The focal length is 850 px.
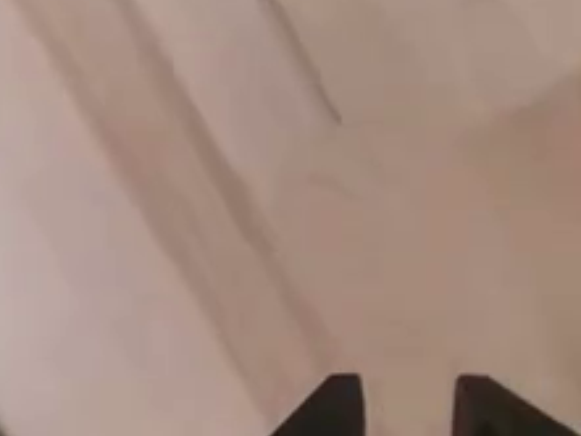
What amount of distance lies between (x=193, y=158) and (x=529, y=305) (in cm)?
8.3

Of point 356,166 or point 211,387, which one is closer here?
point 356,166

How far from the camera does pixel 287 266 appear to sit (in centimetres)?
19.7

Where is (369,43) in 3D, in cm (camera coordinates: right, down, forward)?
(1.7, -3.7, 17.9)

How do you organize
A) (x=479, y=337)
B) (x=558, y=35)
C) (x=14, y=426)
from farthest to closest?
1. (x=14, y=426)
2. (x=479, y=337)
3. (x=558, y=35)

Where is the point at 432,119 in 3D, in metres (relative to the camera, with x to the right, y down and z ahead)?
(0.031, -0.021, 0.181)

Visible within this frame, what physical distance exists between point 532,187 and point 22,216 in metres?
0.120

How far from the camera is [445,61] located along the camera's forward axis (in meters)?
0.177

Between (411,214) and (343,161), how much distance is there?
0.019 m

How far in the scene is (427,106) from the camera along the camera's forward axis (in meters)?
0.180

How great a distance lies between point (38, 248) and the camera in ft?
0.684

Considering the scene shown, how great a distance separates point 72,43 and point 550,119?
0.347ft

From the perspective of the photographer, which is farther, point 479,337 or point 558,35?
point 479,337

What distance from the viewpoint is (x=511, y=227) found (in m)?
0.184

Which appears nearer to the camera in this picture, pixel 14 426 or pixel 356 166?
pixel 356 166

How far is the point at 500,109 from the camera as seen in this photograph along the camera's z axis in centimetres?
17.7

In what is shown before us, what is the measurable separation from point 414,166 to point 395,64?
0.074 ft

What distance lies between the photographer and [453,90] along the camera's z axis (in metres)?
0.178

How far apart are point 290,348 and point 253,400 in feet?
0.059

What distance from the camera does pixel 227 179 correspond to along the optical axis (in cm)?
19.3

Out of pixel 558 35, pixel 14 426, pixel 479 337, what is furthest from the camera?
pixel 14 426

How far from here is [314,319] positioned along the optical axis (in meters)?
0.199

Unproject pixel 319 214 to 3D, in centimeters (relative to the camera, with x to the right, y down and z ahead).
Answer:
(0.7, -0.1, 19.1)
